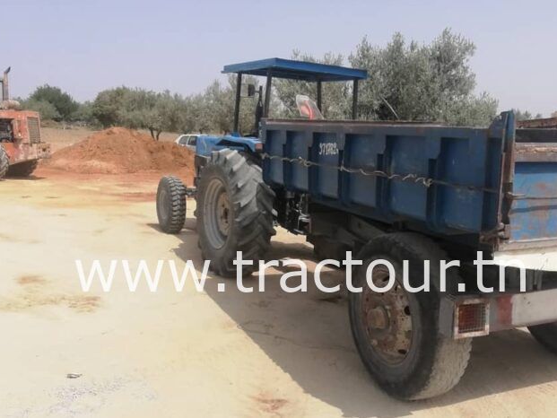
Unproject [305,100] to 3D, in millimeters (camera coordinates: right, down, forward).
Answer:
(356, -1425, 7570)

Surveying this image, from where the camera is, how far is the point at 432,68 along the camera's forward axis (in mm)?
16203

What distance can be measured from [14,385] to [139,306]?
1762mm

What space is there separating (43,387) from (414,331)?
2.50m

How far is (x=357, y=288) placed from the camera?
14.0 feet

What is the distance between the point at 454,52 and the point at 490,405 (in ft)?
46.5

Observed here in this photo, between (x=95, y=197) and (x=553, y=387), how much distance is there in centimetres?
1145

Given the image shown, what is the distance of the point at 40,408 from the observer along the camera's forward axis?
364 cm

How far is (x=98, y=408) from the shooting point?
3659mm

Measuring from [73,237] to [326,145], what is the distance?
204 inches

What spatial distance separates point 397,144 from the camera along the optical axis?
3.88 meters

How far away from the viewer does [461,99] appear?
16.4 meters

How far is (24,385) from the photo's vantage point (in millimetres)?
3934

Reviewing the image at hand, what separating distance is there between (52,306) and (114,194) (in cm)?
930

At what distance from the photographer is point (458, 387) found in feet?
13.4

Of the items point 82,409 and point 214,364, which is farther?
point 214,364

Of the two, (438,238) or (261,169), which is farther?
(261,169)

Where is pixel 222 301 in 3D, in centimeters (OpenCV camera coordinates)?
(-56, 94, 585)

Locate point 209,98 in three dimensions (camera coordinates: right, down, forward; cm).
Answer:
(-360, -579, 3019)

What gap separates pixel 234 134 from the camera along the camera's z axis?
8.04 meters

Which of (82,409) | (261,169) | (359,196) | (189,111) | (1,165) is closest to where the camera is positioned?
(82,409)

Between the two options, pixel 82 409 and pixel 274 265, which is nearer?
pixel 82 409

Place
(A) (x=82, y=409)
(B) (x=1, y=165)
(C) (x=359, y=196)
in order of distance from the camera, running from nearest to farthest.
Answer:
(A) (x=82, y=409) < (C) (x=359, y=196) < (B) (x=1, y=165)
